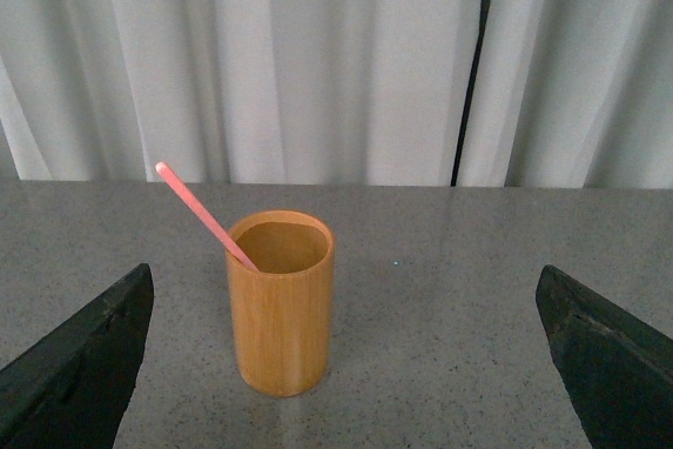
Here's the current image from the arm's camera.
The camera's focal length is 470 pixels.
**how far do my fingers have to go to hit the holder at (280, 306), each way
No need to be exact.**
21 millimeters to the left, 170 millimeters down, 156 millimeters forward.

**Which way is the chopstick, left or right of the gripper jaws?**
Left.

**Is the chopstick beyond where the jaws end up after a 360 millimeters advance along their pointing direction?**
Nope.

